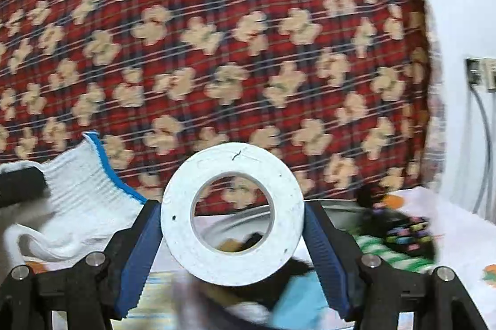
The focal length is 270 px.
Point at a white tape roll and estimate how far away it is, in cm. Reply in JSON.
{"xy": [214, 266], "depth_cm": 10.6}
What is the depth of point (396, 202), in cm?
46.9
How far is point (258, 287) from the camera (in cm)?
21.5
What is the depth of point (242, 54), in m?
0.47
